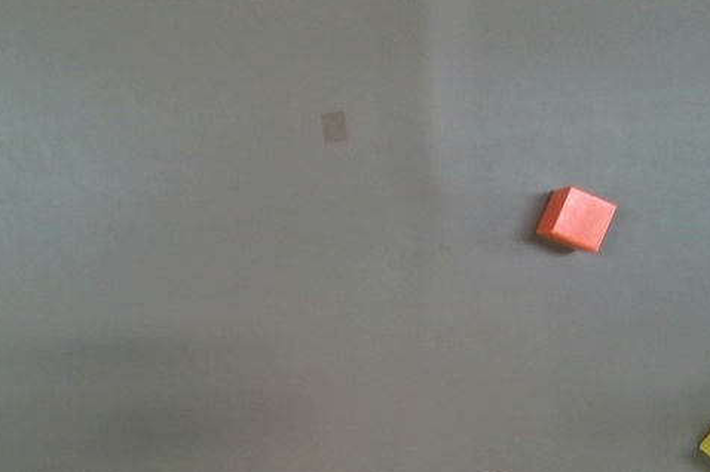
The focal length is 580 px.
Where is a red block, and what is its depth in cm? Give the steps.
Pixel: (575, 221)
Endpoints: (546, 206), (605, 231)
Apparent span = sqrt((605 - 546)^2 + (231 - 206)^2) = 64 px
Physical span ≈ 6.1 cm
Depth = focal length * physical span / apparent span = 580 * 6.1 / 64 = 55.3 cm
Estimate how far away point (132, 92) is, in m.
0.58
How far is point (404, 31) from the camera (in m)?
0.58
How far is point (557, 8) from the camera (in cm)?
58.2
